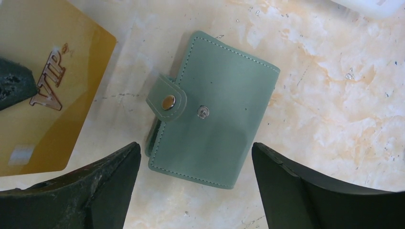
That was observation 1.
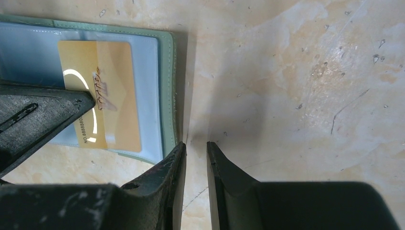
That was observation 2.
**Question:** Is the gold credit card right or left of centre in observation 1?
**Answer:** left

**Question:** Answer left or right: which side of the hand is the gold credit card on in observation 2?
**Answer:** left

